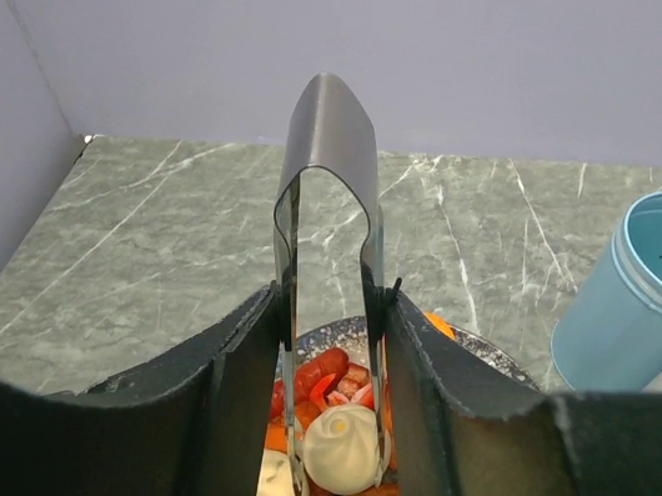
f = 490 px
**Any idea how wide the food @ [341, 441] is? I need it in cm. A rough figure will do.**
5 centimeters wide.

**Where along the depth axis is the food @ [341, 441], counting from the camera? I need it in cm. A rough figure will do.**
It's about 31 centimeters away.

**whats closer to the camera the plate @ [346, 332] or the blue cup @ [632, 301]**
The blue cup is closer to the camera.

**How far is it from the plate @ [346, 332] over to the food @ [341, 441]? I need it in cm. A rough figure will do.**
13 centimeters or so.

